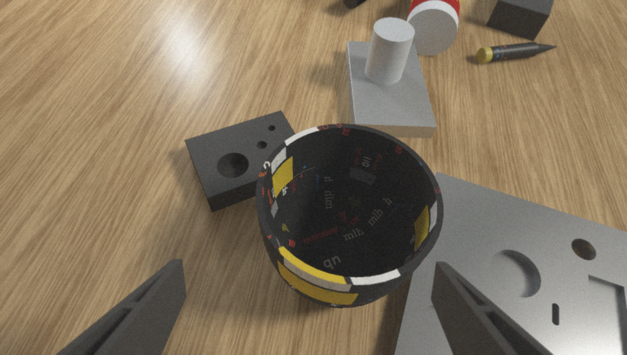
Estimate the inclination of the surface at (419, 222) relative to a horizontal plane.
86°
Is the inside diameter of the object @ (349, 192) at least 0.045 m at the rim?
Yes
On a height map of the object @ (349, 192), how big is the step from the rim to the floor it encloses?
0.076 m
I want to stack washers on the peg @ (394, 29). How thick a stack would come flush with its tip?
0.043 m
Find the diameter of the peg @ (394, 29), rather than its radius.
0.033 m
